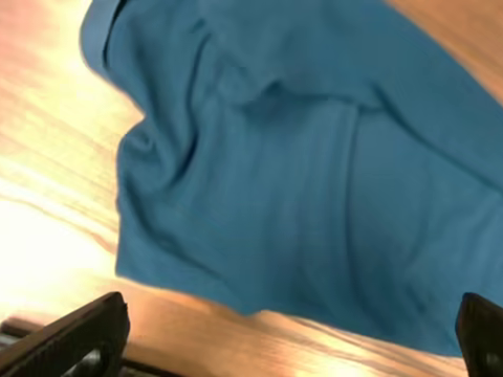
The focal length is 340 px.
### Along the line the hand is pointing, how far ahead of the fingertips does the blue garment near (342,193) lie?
Around 0.293 m to go.

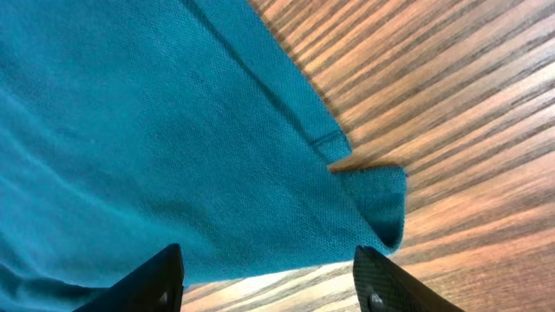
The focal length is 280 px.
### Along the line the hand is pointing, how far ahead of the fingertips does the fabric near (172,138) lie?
Around 0.057 m to go.

